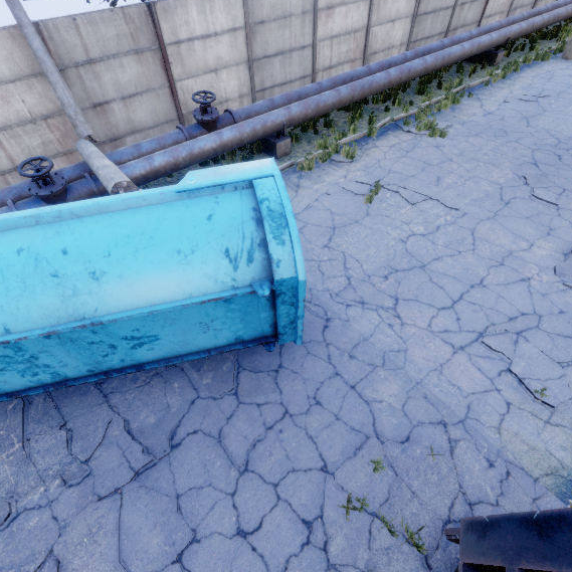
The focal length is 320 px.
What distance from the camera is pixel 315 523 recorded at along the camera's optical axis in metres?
3.90

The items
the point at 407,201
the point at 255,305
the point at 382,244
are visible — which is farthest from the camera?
the point at 407,201

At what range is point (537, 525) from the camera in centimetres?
238

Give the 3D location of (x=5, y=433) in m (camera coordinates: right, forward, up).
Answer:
(-4.23, 4.63, -2.23)

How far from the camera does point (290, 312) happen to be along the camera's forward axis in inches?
172

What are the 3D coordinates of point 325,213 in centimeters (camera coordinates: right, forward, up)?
(97, 814, 181)

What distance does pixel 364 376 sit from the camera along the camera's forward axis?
5.18m

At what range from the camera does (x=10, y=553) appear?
3.69 m

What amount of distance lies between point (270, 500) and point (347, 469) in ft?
3.48

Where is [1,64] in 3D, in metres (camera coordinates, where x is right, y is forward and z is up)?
(-6.58, 7.22, 5.10)

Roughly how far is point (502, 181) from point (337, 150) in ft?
14.9

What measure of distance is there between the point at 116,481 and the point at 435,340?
531 centimetres

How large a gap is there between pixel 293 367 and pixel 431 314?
274 cm

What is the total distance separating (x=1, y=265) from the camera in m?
3.41

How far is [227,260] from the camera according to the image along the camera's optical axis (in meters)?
3.72

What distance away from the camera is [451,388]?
16.5 feet

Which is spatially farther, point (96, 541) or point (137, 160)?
point (137, 160)

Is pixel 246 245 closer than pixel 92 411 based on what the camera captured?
Yes

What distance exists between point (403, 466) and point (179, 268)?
3851 mm

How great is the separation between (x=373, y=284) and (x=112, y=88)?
888cm

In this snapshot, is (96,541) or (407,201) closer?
(96,541)

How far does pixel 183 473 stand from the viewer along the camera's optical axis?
428 cm

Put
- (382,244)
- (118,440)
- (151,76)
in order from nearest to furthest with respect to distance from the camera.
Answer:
1. (118,440)
2. (382,244)
3. (151,76)
